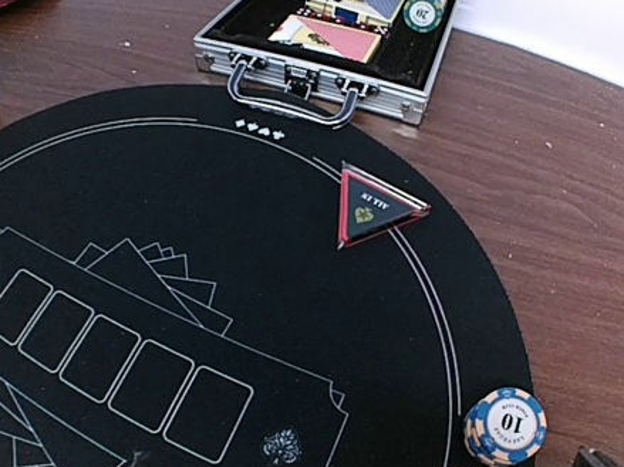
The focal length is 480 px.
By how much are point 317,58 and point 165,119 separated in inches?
5.11

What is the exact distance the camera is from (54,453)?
21.3 centimetres

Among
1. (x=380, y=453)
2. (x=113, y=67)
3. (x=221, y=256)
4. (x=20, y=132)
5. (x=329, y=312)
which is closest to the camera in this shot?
(x=380, y=453)

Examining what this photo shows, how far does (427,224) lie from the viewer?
31.3 centimetres

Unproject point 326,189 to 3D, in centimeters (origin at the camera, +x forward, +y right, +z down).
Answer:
(32.8, 1.0, -3.0)

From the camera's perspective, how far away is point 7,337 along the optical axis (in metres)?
0.250

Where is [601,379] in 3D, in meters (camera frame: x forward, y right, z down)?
(0.249, 0.176, 0.091)

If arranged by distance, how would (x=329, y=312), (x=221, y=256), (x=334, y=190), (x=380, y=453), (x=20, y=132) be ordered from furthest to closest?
(x=20, y=132)
(x=334, y=190)
(x=221, y=256)
(x=329, y=312)
(x=380, y=453)

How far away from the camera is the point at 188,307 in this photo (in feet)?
0.887

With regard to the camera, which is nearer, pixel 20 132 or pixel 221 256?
pixel 221 256

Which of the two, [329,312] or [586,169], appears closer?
[329,312]

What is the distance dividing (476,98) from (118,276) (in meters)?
0.331

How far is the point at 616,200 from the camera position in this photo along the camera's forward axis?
13.45 inches

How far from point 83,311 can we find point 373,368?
0.172 m

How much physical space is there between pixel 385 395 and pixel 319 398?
0.116ft

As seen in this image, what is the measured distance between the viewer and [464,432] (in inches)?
8.93

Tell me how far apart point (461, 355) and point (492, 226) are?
10.5cm

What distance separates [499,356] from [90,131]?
13.38 inches

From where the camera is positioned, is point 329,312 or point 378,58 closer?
point 329,312

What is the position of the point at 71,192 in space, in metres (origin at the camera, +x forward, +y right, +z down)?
(0.318, -0.173, -0.029)

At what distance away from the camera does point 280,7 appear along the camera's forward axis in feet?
1.454

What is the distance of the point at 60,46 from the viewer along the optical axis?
17.25 inches

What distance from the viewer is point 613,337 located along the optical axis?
26.7 centimetres
